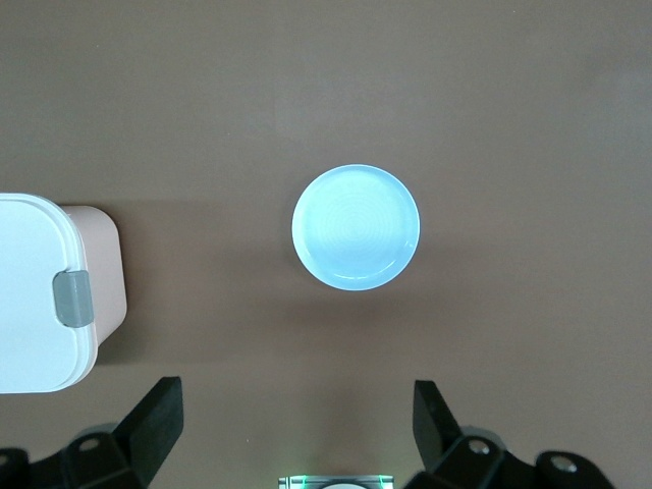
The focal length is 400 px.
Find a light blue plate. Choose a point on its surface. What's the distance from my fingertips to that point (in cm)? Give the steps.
Where the fingertips would meet: pixel (302, 389), depth ≈ 16.4 cm
Light blue plate: pixel (357, 214), depth ≈ 58.6 cm
Forward = object depth - fingertip depth = 58.6 - 16.4 = 42.2 cm
Right of the fingertips ≈ 5.3 cm
Down from the fingertips ≈ -10.7 cm
Distance = sqrt(forward^2 + right^2 + down^2) = sqrt(42.2^2 + 5.3^2 + (-10.7)^2) = 43.9 cm
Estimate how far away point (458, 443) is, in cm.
10.7
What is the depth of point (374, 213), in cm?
58.5
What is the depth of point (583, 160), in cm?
57.2
